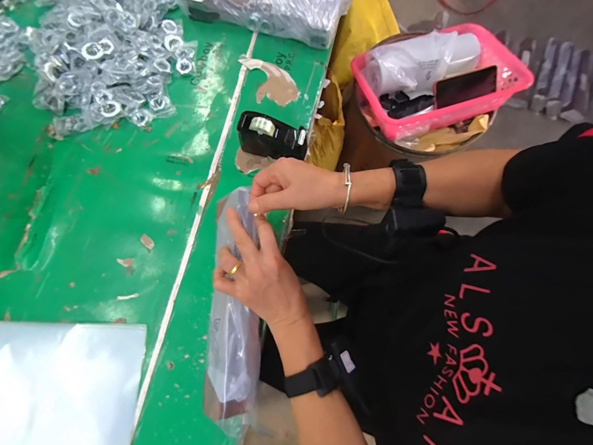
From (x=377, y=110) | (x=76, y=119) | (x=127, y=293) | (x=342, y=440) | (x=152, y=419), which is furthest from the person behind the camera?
(x=377, y=110)

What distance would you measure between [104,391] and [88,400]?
0.078ft

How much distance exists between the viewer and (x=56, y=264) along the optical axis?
459 mm

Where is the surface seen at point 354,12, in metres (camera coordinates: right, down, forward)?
(0.173, -0.631, 0.832)

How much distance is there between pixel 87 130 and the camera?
1.666ft

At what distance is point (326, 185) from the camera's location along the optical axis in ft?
1.085

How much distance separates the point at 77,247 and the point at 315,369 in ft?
1.431

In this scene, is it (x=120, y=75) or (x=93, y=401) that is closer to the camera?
(x=93, y=401)

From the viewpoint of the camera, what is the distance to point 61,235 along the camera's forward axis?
47.1 cm

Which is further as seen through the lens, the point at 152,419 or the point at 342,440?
the point at 152,419

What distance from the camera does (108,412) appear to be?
1.308 ft

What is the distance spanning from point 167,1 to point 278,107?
0.323 m

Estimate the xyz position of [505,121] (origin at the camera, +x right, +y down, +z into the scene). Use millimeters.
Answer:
(842, -407, 1113)

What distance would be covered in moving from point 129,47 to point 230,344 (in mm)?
554

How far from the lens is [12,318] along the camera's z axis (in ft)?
1.427

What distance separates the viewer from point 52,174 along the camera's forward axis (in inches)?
19.42

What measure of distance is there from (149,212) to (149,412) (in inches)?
12.02

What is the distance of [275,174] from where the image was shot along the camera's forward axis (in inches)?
13.76

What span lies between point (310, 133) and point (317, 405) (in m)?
0.417

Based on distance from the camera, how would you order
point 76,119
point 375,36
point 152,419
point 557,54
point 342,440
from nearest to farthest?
point 342,440 → point 152,419 → point 76,119 → point 375,36 → point 557,54

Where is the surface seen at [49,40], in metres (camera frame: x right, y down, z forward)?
(-0.475, -0.351, 0.532)

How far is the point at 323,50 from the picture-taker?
537 millimetres
